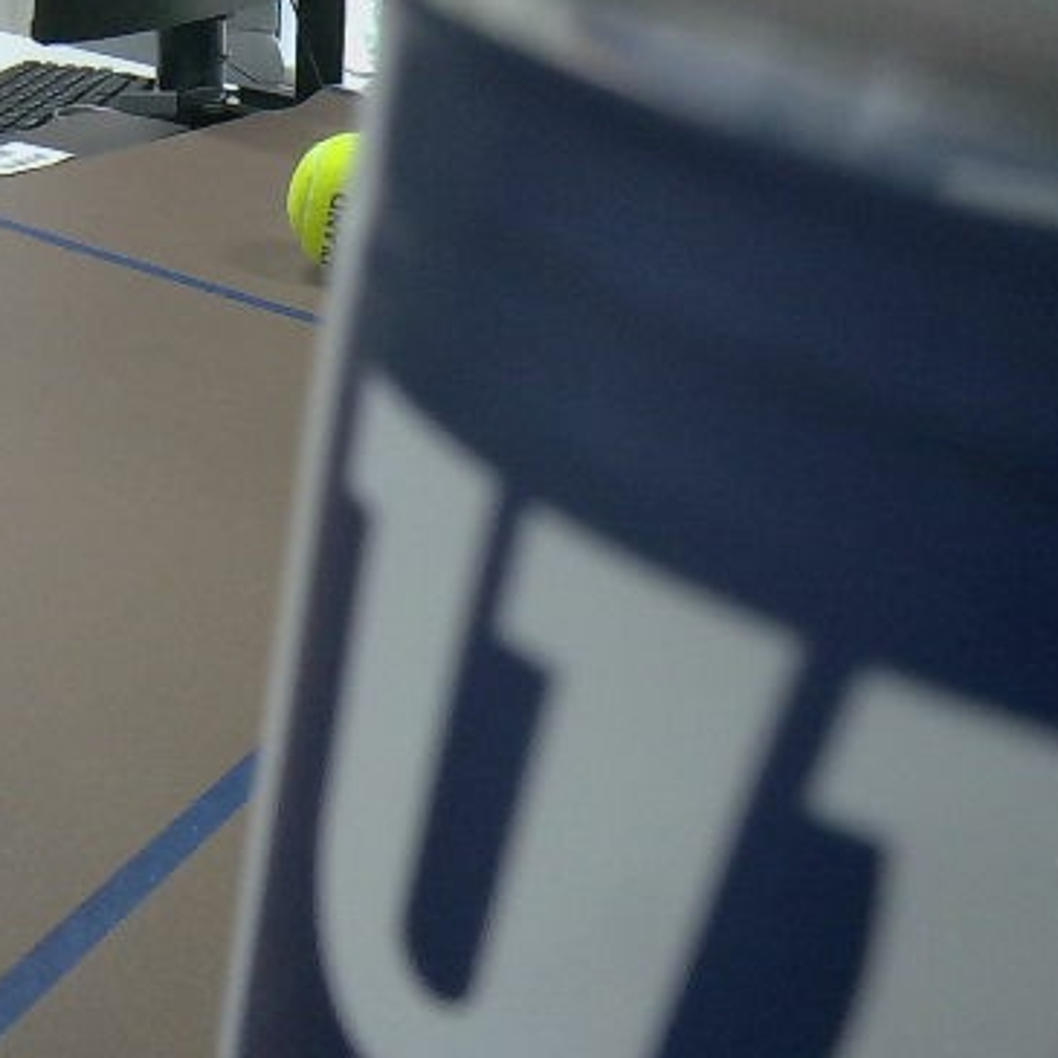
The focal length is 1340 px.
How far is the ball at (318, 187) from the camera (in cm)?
61.9
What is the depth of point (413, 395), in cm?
10.2
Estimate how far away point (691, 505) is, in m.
0.092
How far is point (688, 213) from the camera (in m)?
0.090
